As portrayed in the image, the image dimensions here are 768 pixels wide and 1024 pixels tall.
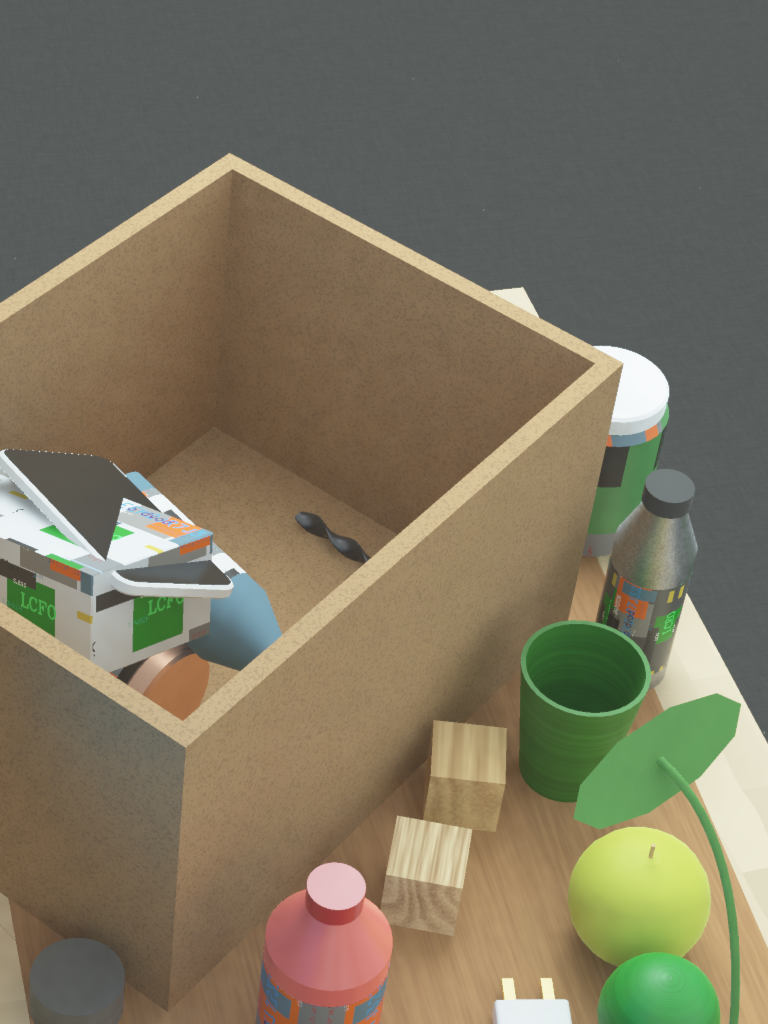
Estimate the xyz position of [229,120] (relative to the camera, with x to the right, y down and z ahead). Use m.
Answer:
(-0.212, -0.538, 3.367)

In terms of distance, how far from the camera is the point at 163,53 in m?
3.47

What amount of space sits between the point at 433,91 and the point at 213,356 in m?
1.90

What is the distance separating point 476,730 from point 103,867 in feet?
0.86

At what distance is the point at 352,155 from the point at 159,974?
214.1cm

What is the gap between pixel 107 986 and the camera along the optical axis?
1.32m

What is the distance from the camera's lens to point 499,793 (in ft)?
4.71

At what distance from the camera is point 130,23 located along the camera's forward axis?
11.543 feet

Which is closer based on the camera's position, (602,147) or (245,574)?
(245,574)

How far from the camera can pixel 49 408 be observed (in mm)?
1503

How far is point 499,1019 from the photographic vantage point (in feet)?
4.41

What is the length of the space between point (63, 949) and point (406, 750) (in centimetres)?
24.4

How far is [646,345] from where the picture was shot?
3098 millimetres

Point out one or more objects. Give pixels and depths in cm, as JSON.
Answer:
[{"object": "cup", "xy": [581, 683], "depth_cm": 149.1}, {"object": "bottle", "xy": [325, 954], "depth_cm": 124.2}]

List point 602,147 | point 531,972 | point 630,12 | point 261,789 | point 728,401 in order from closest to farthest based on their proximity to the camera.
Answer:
1. point 261,789
2. point 531,972
3. point 728,401
4. point 602,147
5. point 630,12

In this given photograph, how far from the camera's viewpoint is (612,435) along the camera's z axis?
156.4 cm

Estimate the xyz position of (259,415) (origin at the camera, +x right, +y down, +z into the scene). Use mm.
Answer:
(-84, -65, 1656)

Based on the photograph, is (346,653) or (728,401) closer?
(346,653)
